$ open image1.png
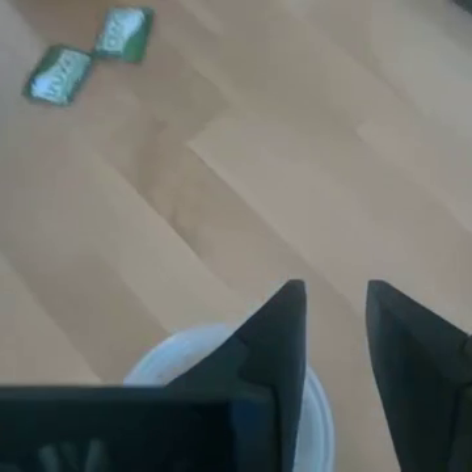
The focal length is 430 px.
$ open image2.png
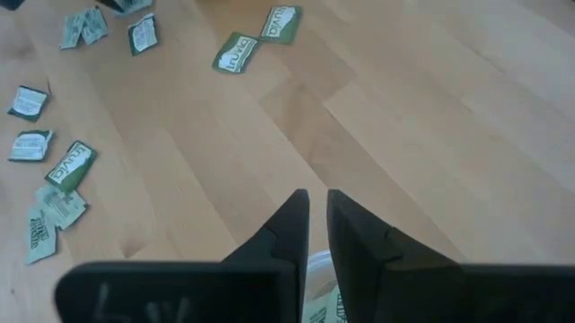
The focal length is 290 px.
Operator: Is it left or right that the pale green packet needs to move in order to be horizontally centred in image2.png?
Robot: Right.
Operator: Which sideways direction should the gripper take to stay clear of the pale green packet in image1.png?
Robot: Right.
